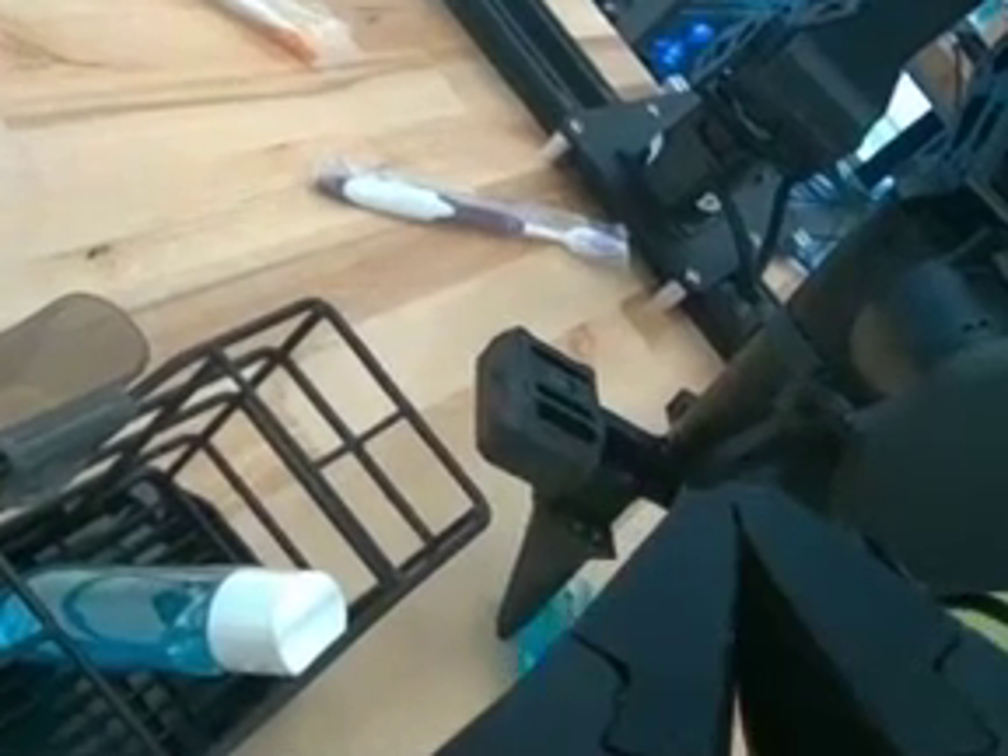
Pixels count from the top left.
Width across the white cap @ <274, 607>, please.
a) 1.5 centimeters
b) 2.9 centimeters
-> b)
